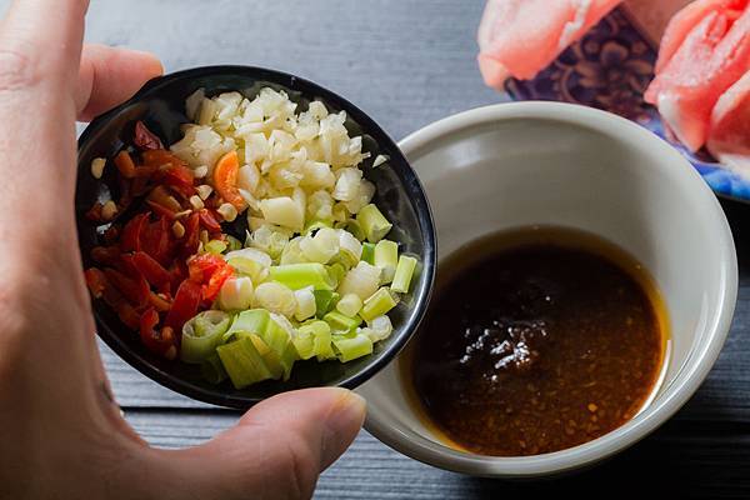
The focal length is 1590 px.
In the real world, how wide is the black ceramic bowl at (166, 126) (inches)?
Roughly 3.7 inches.
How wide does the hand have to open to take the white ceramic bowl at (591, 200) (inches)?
Best guess: 4.0 inches.
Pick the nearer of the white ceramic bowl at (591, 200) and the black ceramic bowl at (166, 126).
The black ceramic bowl is in front.
